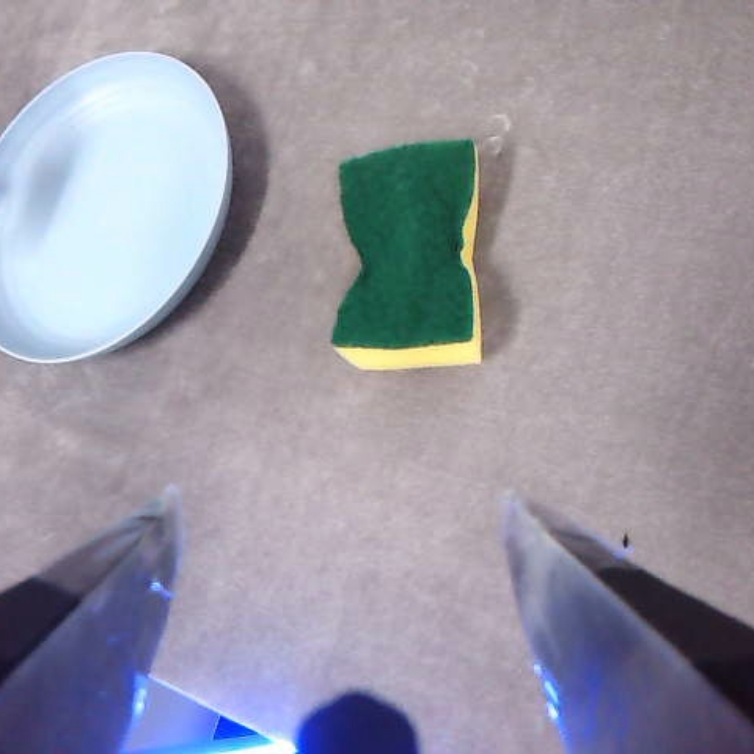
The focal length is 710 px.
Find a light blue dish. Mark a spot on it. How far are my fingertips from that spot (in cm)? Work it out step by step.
Where the fingertips would meet: at (344, 511), depth ≈ 13.4 cm
Light blue dish: at (107, 176), depth ≈ 44.6 cm
Ahead = object depth - fingertip depth = 44.6 - 13.4 = 31.2 cm
Right of the fingertips ≈ -14.9 cm
Down from the fingertips ≈ -15.0 cm
Total distance = √(ahead² + right² + down²) = √(31.2² + (-14.9)² + (-15.0)²) = 37.7 cm
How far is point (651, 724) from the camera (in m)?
0.076
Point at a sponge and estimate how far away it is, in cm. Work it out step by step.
Pixel: (407, 314)
Opposite edges: (403, 146), (407, 367)
Size in the image = √((407 - 403)² + (367 - 146)²) = 221 px
Actual size ≈ 10.4 cm
Depth = focal length · actual size / size in the image = 710 · 10.4 / 221 = 33.4 cm
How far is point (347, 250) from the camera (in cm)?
37.4
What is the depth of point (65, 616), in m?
0.079
